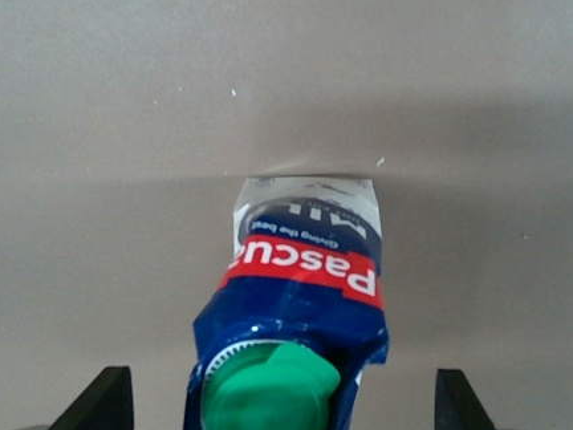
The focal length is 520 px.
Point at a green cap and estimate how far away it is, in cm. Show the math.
Position in the image: (265, 398)
Edge pixels: (203, 409), (328, 409)
Apparent size = 328 - 203 = 125 px
Real size ≈ 3.1 cm
Depth = focal length · real size / apparent size = 520 · 3.1 / 125 = 12.9 cm
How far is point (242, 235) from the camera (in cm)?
21.2
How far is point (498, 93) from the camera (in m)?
0.30
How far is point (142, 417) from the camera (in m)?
0.34
